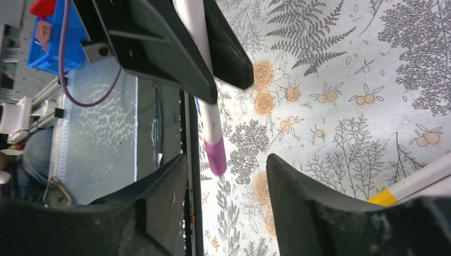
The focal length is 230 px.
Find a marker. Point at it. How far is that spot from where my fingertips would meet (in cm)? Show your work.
Where the fingertips would meet: pixel (226, 159), depth: about 14.9 cm
Marker: pixel (436, 172), depth: about 18.8 cm
Forward = object depth - fingertip depth = 18.8 - 14.9 = 3.9 cm
Right of the fingertips: about 17.4 cm
Down from the fingertips: about 1.6 cm
Total distance = sqrt(forward^2 + right^2 + down^2) = sqrt(3.9^2 + 17.4^2 + 1.6^2) = 17.9 cm
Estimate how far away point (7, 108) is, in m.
0.81
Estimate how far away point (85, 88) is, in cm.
63.3
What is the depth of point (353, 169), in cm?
22.8
